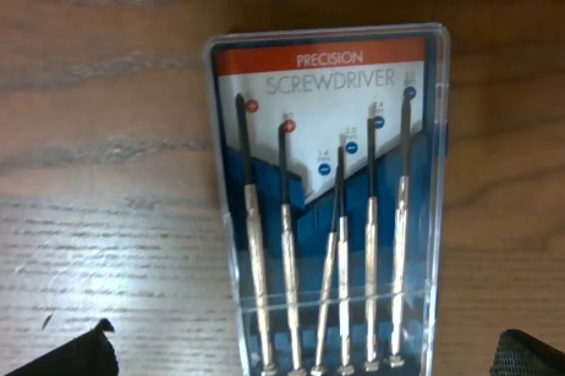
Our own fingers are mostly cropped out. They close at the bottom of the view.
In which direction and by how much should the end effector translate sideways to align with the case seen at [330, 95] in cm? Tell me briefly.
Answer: Close to 0.9 cm right.
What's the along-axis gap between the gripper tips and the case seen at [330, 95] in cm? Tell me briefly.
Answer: Something like 5.3 cm.
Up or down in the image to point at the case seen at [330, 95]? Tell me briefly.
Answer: That's a move up.
